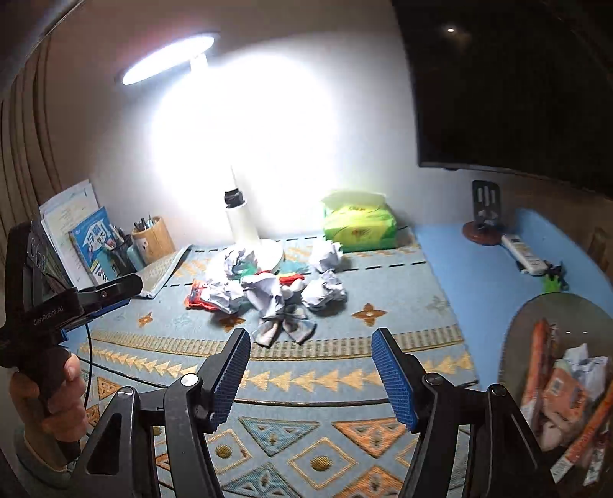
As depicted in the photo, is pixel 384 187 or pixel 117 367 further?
pixel 384 187

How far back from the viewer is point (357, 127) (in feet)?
1.235

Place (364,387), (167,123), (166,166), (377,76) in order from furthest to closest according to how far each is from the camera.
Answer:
(166,166) → (167,123) → (377,76) → (364,387)

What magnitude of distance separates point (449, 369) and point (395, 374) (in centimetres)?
19.1

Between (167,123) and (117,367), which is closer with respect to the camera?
(117,367)

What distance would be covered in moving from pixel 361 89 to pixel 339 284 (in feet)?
1.161

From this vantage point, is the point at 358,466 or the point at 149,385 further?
the point at 149,385

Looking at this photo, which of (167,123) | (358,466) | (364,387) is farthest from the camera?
(167,123)

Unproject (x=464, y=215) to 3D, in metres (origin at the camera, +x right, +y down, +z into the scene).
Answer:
(0.358, -0.125, 0.448)

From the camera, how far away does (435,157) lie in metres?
0.302

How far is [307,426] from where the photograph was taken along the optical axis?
198 mm

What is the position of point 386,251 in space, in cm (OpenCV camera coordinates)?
(14.2, -3.4, 41.6)

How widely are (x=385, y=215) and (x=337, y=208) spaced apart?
9.1cm

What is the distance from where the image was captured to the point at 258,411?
0.218 m

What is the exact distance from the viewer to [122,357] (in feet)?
0.959

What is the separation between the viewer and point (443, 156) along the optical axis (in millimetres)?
298

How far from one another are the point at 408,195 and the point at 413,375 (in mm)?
449

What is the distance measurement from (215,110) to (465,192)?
1.816 ft

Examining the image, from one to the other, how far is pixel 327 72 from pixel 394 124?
0.517 feet

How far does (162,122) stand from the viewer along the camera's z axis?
0.371 metres

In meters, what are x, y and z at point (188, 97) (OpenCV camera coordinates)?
(-0.249, -0.356, 0.343)

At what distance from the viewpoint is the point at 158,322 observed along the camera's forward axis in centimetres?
35.8

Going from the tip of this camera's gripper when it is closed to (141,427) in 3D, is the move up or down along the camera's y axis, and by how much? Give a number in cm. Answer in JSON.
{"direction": "down", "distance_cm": 1.8}

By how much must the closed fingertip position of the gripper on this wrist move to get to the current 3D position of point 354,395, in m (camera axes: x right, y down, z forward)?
(0.046, 0.093, 0.089)

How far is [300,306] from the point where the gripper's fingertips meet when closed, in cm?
21.2

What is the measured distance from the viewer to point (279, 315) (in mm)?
309

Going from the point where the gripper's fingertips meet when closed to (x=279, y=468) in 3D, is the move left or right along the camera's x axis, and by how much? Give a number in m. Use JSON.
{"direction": "left", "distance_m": 0.029}
